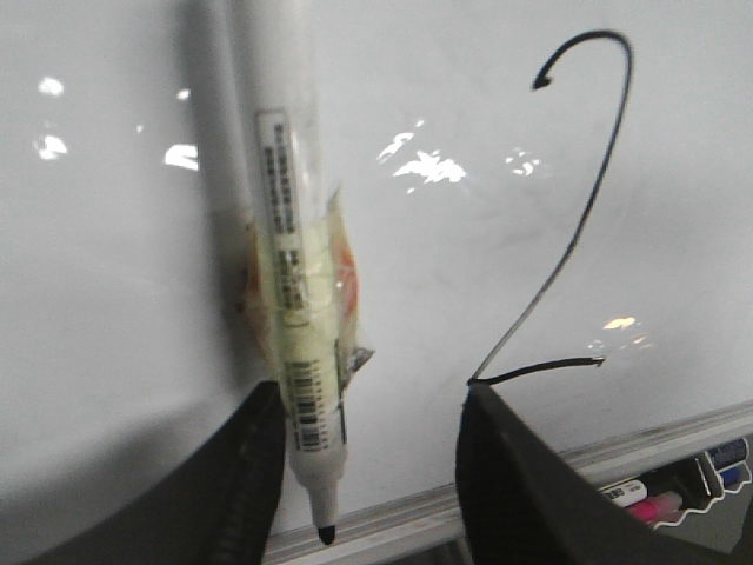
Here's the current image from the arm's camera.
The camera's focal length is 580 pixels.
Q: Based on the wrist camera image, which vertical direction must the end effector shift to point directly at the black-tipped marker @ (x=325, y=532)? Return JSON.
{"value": "down"}

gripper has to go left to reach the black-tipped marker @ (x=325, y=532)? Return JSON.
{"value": true}

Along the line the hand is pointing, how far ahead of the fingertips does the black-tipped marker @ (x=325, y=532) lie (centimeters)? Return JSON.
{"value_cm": 3.0}

